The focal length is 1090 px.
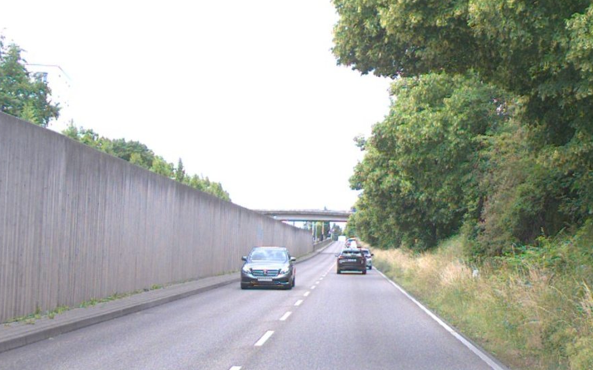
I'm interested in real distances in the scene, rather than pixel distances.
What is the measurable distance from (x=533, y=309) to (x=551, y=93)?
20.5ft

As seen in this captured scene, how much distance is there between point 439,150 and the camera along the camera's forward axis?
33.9m

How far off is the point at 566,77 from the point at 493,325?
7.80m

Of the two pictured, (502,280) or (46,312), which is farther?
(502,280)

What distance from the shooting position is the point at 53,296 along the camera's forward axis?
20.9 meters

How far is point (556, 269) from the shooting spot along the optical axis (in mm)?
21530

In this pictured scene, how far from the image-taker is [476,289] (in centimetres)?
2700

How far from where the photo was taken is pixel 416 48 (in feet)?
48.0

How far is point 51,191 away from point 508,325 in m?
8.83

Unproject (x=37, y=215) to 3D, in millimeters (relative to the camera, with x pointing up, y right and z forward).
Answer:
(-538, -4584, 19856)

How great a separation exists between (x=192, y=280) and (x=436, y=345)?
947 inches

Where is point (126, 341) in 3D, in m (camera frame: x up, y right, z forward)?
(-2.38, -2.71, 17.58)

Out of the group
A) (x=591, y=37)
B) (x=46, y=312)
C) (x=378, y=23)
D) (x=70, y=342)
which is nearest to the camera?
(x=591, y=37)

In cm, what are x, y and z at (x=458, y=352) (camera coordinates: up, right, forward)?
(-239, 241, 1609)

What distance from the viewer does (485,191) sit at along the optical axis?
3380 centimetres

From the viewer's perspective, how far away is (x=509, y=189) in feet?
98.4

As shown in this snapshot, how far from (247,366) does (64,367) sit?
2.28 m

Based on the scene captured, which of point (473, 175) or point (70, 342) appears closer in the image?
point (70, 342)

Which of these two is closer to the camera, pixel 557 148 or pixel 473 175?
pixel 557 148

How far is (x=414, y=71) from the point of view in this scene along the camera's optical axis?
16371 millimetres

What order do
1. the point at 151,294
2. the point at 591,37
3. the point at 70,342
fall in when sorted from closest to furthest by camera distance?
the point at 591,37 → the point at 70,342 → the point at 151,294

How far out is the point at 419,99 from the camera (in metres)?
35.5

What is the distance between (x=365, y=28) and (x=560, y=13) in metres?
3.53
